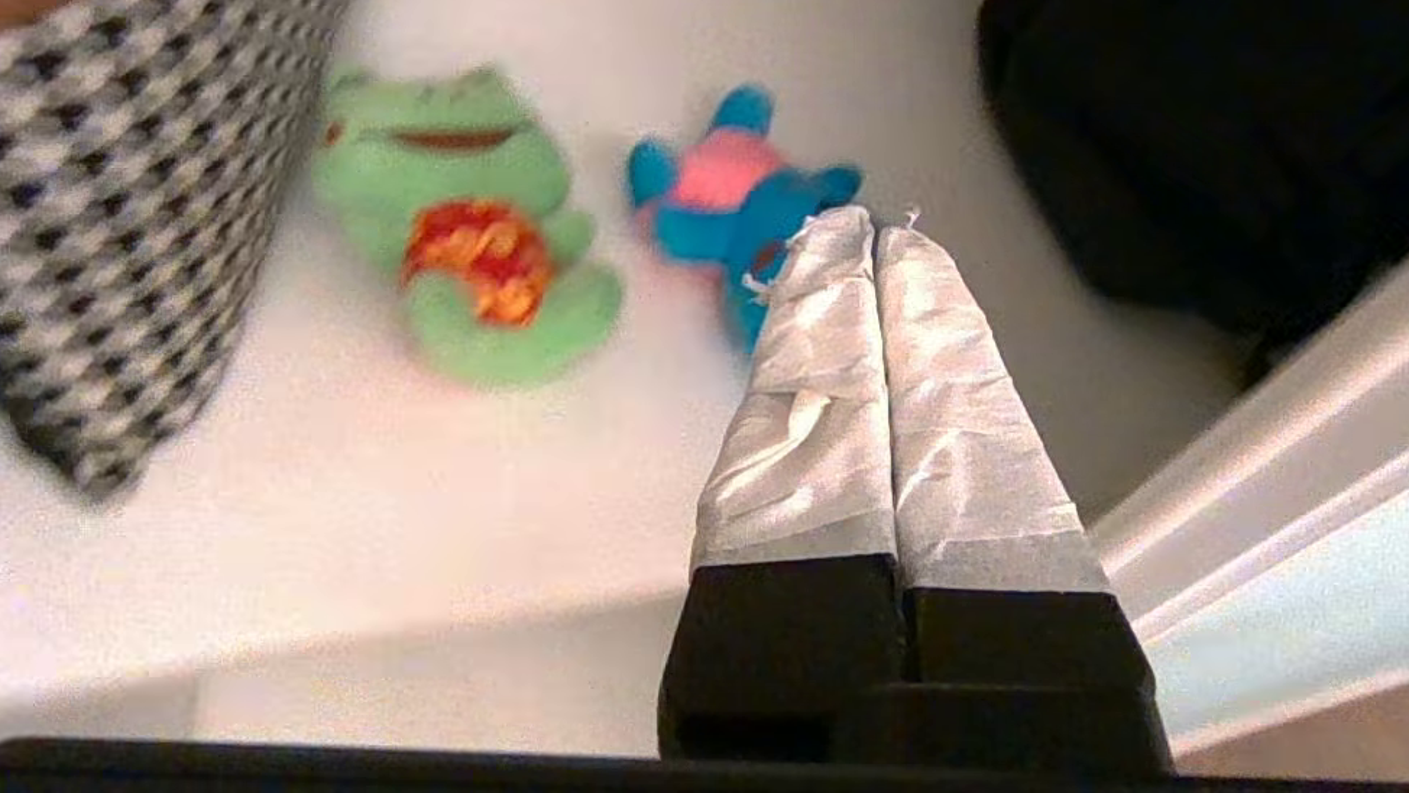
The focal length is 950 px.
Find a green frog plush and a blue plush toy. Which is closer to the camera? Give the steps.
Green frog plush: at (472, 220), depth ≈ 47.1 cm
Blue plush toy: at (732, 200), depth ≈ 52.0 cm
Depths: 47.1 < 52.0
Answer: green frog plush
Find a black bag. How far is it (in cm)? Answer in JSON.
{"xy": [1239, 57], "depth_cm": 59.0}
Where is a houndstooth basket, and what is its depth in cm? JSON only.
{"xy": [93, 184], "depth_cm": 31.3}
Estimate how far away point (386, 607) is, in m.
0.398
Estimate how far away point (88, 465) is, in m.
0.390
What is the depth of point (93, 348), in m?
0.354
